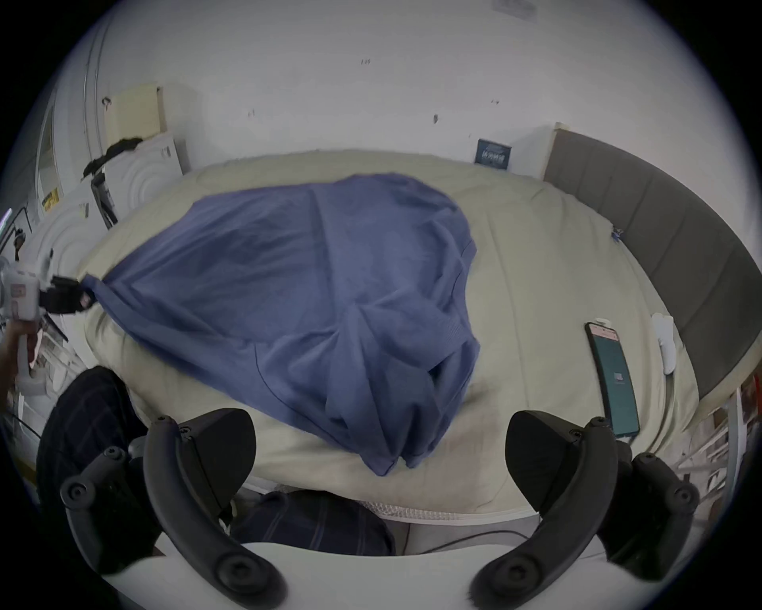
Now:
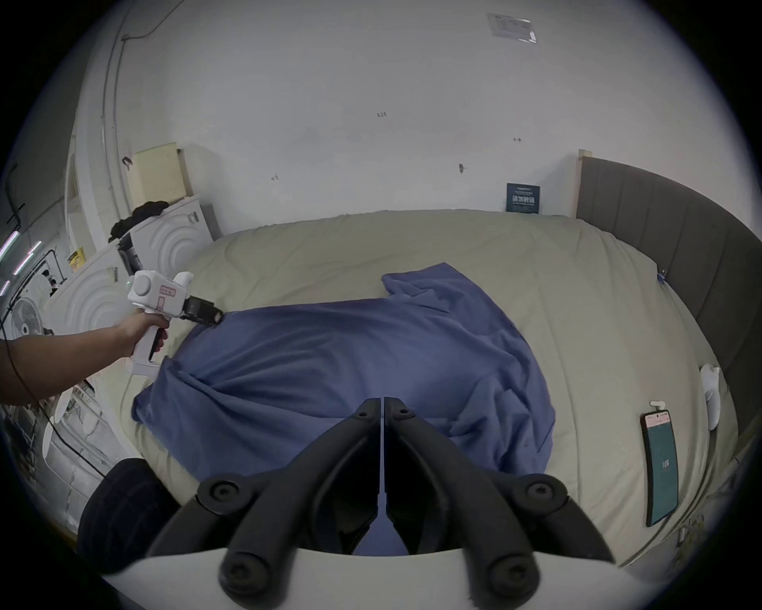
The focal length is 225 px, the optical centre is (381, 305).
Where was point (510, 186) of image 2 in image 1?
[481, 142]
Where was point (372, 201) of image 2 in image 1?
[344, 140]
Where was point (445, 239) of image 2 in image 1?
[406, 170]
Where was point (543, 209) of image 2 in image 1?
[512, 168]
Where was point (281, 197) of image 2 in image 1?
[255, 131]
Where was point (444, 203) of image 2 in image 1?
[414, 148]
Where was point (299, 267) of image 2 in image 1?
[266, 183]
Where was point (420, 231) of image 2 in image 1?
[385, 163]
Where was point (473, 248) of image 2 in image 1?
[431, 178]
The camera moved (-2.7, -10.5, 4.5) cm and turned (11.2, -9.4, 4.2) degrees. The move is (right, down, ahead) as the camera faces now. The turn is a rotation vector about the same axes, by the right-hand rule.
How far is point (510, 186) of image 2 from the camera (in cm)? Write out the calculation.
Same point in image 1: (481, 142)
Lens distortion: too large to triangulate
Depth by eye ≈ 84.7 cm
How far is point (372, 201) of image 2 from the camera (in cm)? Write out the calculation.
Same point in image 1: (344, 140)
Lens distortion: too large to triangulate
Depth by eye ≈ 104.8 cm
